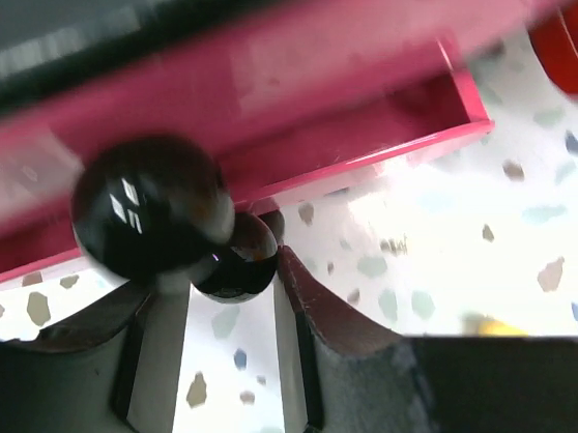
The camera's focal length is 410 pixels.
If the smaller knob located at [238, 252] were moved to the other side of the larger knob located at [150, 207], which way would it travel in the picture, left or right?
left
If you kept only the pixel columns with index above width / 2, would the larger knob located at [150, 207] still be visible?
no
